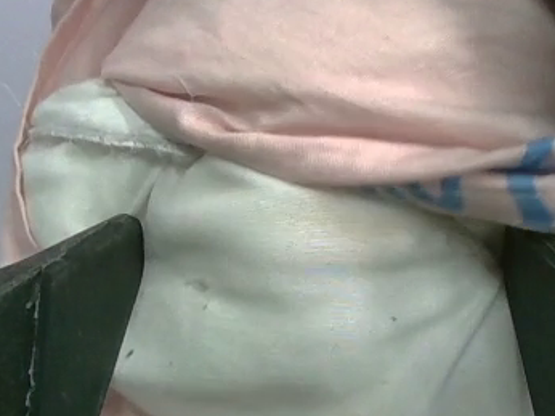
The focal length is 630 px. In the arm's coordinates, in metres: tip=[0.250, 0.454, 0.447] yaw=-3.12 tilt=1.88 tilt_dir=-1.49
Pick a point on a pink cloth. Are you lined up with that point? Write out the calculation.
Pink cloth: at (308, 8)
Where the gripper would land if it went straight down: (323, 226)
Offset right in the image ≈ -0.012 m
Offset up in the image ≈ 0.009 m
Image right, in the arm's axes = (cos(yaw), sin(yaw)) = (cos(-3.12), sin(-3.12)) = (-1.000, -0.022)
Image up, in the arm's axes = (-sin(yaw), cos(yaw)) = (0.022, -1.000)
Move = offset right × image right + offset up × image up = -0.012 × (-1.000, -0.022) + 0.009 × (0.022, -1.000) = (0.012, -0.009) m
New position = tip + move = (0.250, 0.454) + (0.012, -0.009) = (0.262, 0.445) m
Distance to move = √(0.012² + (-0.009)²) = 0.015 m
Lined up (within 0.02 m)? 0.015 < 0.02, so yes
